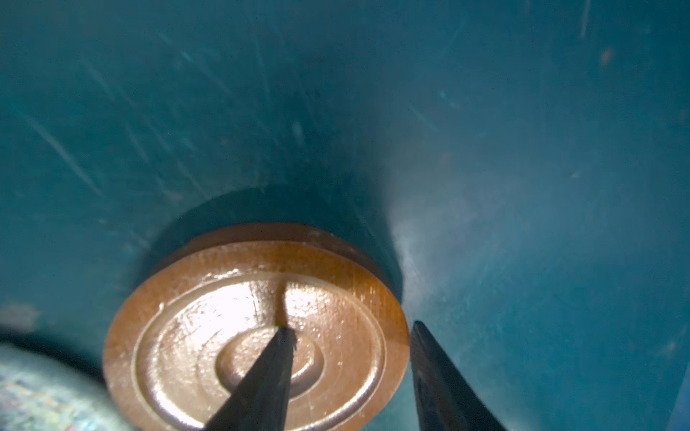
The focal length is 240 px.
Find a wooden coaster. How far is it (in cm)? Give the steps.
Position in the image: (252, 279)
Opposite edges: (111, 327), (407, 327)
Size in pixels = 407 − 111 = 296 px
Actual size ≈ 9.9 cm
Depth = focal length × actual size / size in pixels = 240 × 9.9 / 296 = 8.0 cm
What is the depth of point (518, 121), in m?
0.08
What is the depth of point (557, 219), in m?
0.10
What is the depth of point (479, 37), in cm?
7.2
